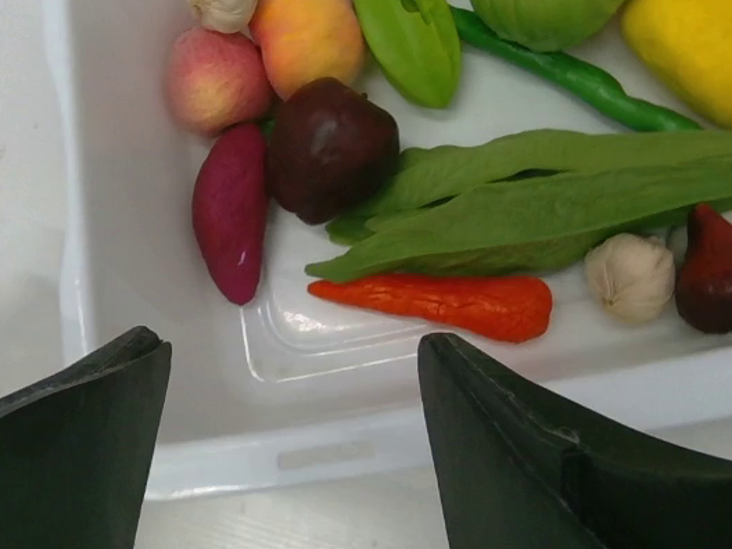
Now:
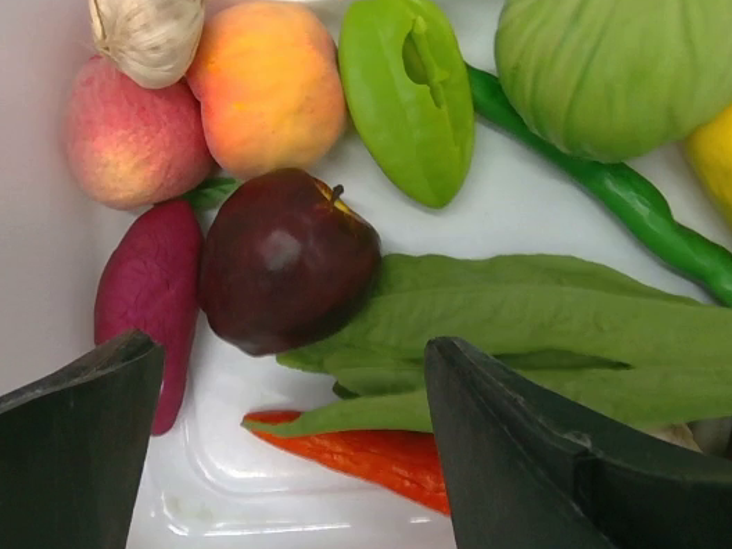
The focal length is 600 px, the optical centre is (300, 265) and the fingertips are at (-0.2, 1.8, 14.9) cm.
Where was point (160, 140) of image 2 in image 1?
[234, 71]
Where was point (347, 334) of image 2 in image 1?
[380, 205]
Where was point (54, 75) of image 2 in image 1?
[161, 41]
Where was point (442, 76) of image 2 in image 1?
[429, 6]
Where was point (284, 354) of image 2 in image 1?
[334, 221]
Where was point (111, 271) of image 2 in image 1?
[203, 173]
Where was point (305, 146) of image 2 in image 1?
[336, 64]
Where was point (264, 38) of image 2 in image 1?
out of view
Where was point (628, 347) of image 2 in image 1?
[588, 161]
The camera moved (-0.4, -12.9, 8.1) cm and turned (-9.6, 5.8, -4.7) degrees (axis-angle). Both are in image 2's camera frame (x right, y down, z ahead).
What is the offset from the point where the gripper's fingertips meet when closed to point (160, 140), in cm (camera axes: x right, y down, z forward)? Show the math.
In image 1: (234, 71)
Lens distortion: small
Corrected for the turn = (234, 71) rotated by (9.6, -5.8, 4.7) degrees = (186, -60)
Parallax in y = -60 - 140 = -200 px
Pixels from centre = -60 - 265 = -325 px
Depth = (focal length · move down - pixels from centre · move ahead) / parallax = (600 · (-12.9) - (-325) · 8.1) / (-200) = (-7740 - (-2632.5)) / (-200) = -5107.5 / (-200) = 25.5 cm
Right of the camera = (x - centre x) · depth / focal length = (160 - 300) · 25.5 / 600 = -6.0 cm
Down from the camera = (y - centre y) · depth / focal length = (140 - 265) · 25.5 / 600 = -5.3 cm
Offset = (right, down, depth) - fingertips = (-6.0, -5.3, 25.5) - (-0.2, 1.8, 14.9) = (-5.8, -7.1, 10.6) cm
Between the fingers? no
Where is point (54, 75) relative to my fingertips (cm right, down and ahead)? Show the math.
In image 1: (161, 41)
Lens distortion: small
Corrected for the turn = (161, 41) rotated by (9.6, -5.8, 4.7) degrees = (106, -106)
Parallax in y = -106 - 75 = -181 px
Pixels from centre = -106 - 265 = -371 px
Depth = (focal length · move down - pixels from centre · move ahead) / parallax = (600 · (-12.9) - (-371) · 8.1) / (-181) = (-7740 - (-3005.1)) / (-181) = -4734.9 / (-181) = 26.2 cm
Right of the camera = (x - centre x) · depth / focal length = (54 - 300) · 26.2 / 600 = -10.7 cm
Down from the camera = (y - centre y) · depth / focal length = (75 - 265) · 26.2 / 600 = -8.3 cm
Offset = (right, down, depth) - fingertips = (-10.7, -8.3, 26.2) - (-0.2, 1.8, 14.9) = (-10.5, -10.1, 11.3) cm
Between the fingers? no
